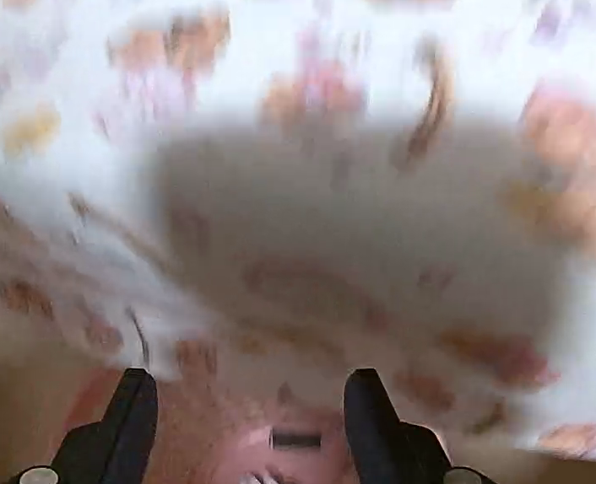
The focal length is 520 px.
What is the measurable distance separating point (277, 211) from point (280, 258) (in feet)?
0.034

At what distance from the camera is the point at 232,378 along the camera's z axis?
0.226 meters

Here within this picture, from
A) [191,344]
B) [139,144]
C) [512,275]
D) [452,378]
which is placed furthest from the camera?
[191,344]

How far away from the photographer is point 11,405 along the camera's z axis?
0.521 metres

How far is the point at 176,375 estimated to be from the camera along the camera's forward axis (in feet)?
0.803

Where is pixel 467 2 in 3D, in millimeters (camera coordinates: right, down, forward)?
(49, -67, 129)

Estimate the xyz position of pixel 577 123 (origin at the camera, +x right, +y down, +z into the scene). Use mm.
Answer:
(62, -26, 101)

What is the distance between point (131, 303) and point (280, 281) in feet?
0.407

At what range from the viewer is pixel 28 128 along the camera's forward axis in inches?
4.91

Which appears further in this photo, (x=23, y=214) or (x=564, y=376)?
(x=23, y=214)

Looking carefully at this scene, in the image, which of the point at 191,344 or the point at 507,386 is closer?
the point at 507,386

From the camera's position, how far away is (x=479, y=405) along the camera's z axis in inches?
5.90

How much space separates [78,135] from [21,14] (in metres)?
0.093

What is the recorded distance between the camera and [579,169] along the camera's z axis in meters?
0.094

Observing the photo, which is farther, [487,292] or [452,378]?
[452,378]

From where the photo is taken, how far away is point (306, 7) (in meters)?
0.136

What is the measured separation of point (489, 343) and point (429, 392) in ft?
0.222

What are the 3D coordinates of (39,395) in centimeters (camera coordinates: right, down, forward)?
(-29.5, 17.8, 52.5)

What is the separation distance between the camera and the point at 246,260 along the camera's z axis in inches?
4.43

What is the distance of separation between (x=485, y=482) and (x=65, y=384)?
1.819 feet

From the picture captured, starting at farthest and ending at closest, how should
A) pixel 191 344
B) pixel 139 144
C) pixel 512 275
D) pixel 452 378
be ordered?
pixel 191 344 → pixel 452 378 → pixel 139 144 → pixel 512 275

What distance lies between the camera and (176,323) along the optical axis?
0.717 feet

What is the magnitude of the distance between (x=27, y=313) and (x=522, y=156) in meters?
0.261
